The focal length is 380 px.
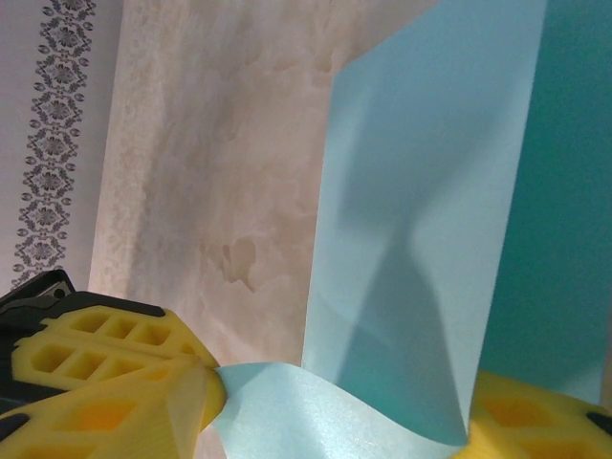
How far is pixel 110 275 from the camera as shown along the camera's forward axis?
488 mm

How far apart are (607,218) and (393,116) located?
59 mm

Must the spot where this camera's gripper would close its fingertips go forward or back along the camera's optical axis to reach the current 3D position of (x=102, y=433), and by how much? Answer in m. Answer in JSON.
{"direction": "back", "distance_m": 0.034}

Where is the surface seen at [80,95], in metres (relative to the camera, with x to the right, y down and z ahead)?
(-0.384, -0.236, 0.635)

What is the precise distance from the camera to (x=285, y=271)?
0.172 metres

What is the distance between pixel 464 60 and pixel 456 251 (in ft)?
0.143

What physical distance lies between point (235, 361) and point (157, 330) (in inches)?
3.00

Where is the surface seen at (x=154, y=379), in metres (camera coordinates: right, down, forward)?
(-0.032, 0.031, 0.079)

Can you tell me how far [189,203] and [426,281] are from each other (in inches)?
8.86

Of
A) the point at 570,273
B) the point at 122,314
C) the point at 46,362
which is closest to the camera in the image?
the point at 570,273

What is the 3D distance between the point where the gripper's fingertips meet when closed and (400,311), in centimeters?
2.8

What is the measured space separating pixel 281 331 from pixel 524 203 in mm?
115

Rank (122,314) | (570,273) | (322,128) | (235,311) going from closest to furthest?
1. (570,273)
2. (122,314)
3. (322,128)
4. (235,311)

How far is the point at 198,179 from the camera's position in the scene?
10.56 inches

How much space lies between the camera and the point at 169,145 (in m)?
0.332

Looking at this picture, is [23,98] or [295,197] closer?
[295,197]

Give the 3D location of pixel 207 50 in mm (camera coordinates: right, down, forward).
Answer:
(-73, -136, 277)

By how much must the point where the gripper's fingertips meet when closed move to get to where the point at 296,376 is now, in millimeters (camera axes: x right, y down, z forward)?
(-3, 5, 11)

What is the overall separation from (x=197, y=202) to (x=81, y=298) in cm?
13.1

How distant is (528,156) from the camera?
0.090 metres

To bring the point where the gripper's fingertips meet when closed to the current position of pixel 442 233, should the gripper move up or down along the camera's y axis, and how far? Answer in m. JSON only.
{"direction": "up", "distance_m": 0.035}

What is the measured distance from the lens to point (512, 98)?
71mm

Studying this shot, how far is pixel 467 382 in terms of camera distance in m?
0.073

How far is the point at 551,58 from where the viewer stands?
0.285 ft

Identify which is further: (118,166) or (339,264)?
(118,166)

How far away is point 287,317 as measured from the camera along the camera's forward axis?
0.551ft
